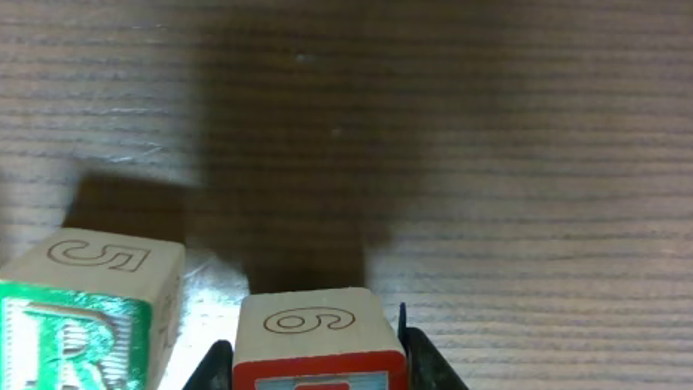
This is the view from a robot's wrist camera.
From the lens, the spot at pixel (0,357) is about 8.2cm away.
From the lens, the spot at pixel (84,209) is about 10.7cm away.
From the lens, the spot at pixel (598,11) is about 11.2cm away.
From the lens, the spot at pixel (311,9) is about 10.4cm away.
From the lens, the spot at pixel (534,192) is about 12.0cm away.
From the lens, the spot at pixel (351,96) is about 10.9cm away.
